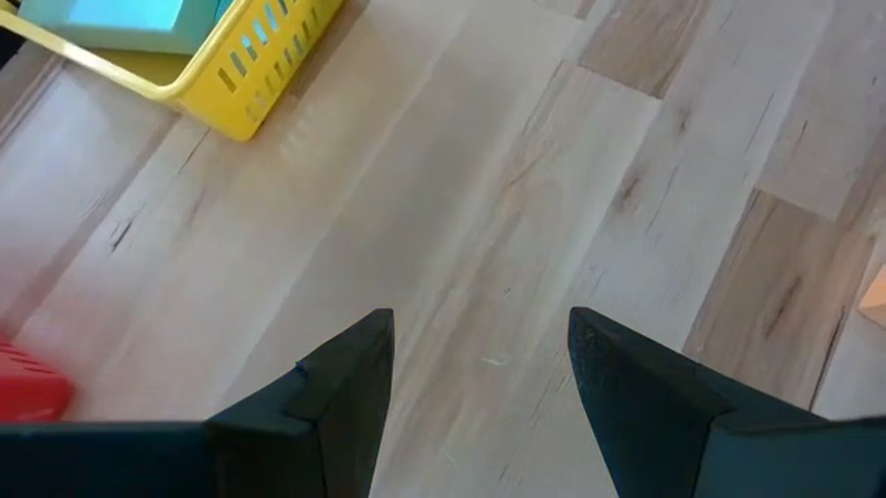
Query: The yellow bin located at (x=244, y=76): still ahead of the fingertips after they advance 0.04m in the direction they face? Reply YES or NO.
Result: YES
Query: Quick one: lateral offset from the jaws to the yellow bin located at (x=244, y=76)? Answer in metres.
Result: 0.083 to the left
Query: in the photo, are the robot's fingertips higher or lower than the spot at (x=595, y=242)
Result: lower
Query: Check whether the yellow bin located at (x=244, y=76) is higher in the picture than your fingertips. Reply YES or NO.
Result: YES
